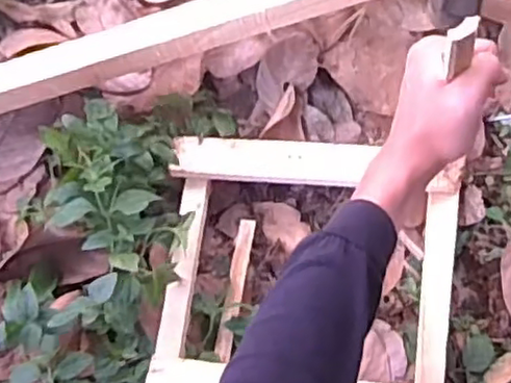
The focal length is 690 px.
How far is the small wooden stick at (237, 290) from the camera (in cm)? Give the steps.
Edges: (248, 219), (221, 361)
Real size ≈ 14.4 cm
Size in pixels = √((248 − 221)² + (361 − 219)²) = 145 px
Depth = focal length × real size / size in pixels = 690 × 14.4 / 145 = 68.5 cm
